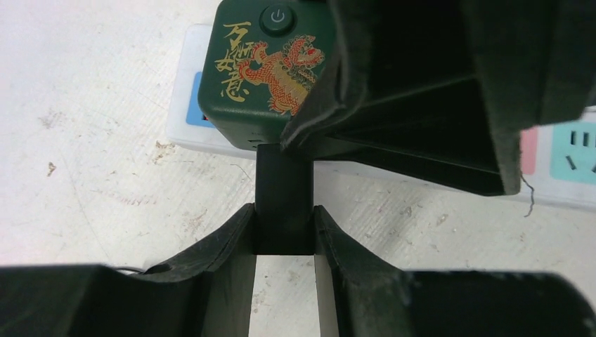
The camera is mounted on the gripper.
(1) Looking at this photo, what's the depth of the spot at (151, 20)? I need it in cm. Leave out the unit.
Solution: 22
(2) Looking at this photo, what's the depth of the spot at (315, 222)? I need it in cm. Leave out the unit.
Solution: 12
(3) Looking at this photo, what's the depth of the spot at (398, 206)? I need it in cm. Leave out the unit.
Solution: 21
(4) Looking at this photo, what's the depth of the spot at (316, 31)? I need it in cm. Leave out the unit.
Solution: 12
